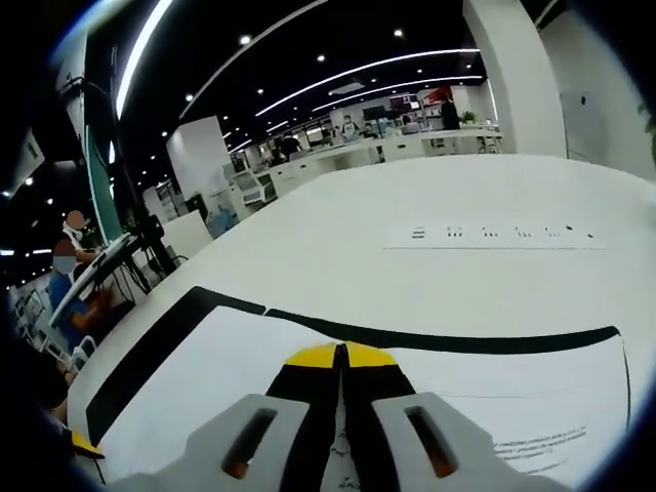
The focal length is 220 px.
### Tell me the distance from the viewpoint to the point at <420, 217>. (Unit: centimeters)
26.7 centimeters

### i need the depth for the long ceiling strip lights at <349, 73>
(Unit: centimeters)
367.9 centimeters

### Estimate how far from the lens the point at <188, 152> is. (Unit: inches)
129.8 inches

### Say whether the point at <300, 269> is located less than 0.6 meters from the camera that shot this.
Yes

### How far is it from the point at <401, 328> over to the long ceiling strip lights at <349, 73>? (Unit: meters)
5.429 meters

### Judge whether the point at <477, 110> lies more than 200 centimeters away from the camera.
Yes

